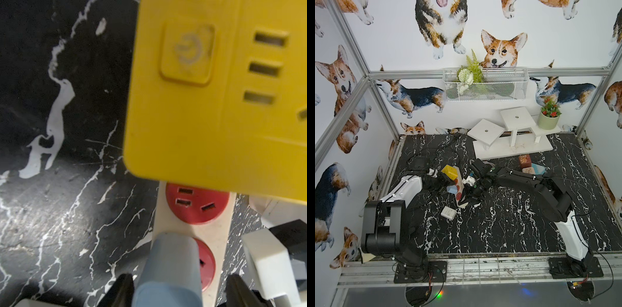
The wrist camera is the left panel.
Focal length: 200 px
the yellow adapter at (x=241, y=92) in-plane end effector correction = 16 mm right and 82 mm up
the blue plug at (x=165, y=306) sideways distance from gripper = 6 mm left
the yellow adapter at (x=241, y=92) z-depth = 52 mm
